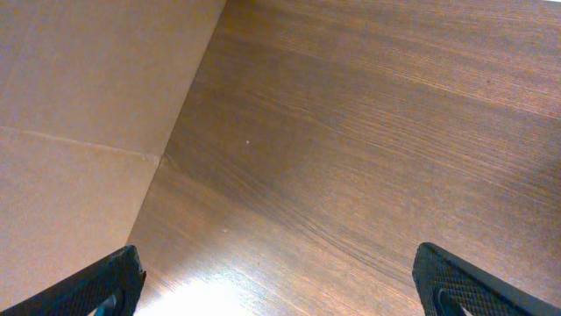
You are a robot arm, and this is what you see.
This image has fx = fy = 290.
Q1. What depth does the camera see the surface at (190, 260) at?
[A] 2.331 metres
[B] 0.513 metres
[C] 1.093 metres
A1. [B] 0.513 metres

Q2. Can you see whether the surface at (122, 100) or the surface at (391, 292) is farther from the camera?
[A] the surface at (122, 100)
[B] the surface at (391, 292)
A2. [A] the surface at (122, 100)

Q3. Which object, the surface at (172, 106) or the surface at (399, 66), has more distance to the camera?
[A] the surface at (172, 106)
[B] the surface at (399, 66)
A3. [A] the surface at (172, 106)

